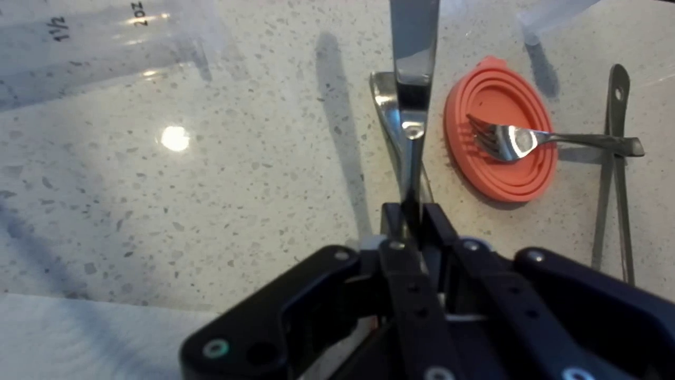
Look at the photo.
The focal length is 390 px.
Work out whether the spot at pixel x=516, y=275 or the fork at x=575, y=139 is the more distant one.
=> The fork at x=575, y=139.
Please verify whether the lens is less than 6 centimeters from the spot at pixel x=620, y=293.
=> no
So how far away from us is the pink lid at x=503, y=174 in this picture in cm?
=> That's 24.4 centimeters.
What's the distance between the fork at x=575, y=139 and the pink lid at x=503, y=174 in cm?
=> Close to 6.6 centimeters.
From the camera, how far is the spot at pixel x=118, y=116 in cm?
=> The spot at pixel x=118, y=116 sits about 15.7 centimeters away.
Range to the spot at pixel x=40, y=83 in cm?
=> About 14.7 centimeters.
The spot at pixel x=47, y=301 and the spot at pixel x=513, y=98: which of them is farther from the lens?
=> The spot at pixel x=513, y=98, it's more distant.
